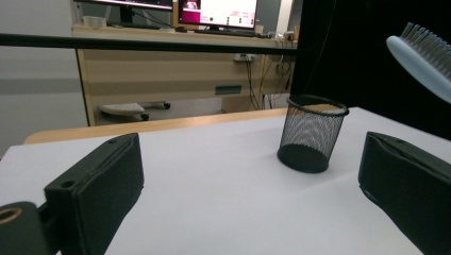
From the image, estimate how long the cup @ x=317, y=114 really is.
122 millimetres
